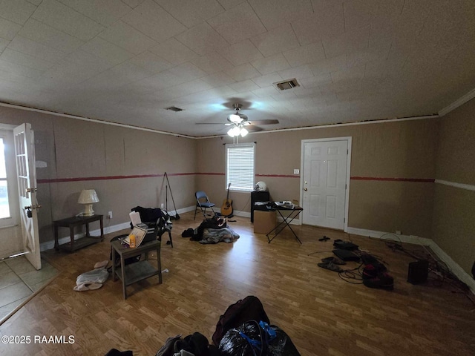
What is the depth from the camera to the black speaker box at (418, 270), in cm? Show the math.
Opposite edges: (418, 260), (418, 284)
True size parallel to the image plane ≈ 32.0 cm
Size in pixels = 284 - 260 = 24 px
Focal length ≈ 190 px
Depth = focal length * true size / size in pixels = 190 * 32.0 / 24 = 253.3 cm
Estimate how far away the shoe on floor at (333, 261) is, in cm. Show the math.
Opposite edges: (321, 260), (346, 263)
True size parallel to the image plane ≈ 39.6 cm
Size in pixels = sqrt((346 - 321)^2 + (263 - 260)^2) = 25 px
Depth = focal length * true size / size in pixels = 190 * 39.6 / 25 = 301.0 cm
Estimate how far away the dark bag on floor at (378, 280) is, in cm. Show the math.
Opposite edges: (362, 280), (394, 284)
True size parallel to the image plane ≈ 39.6 cm
Size in pixels = sqrt((394 - 362)^2 + (284 - 280)^2) = 32 px
Depth = focal length * true size / size in pixels = 190 * 39.6 / 32 = 235.1 cm
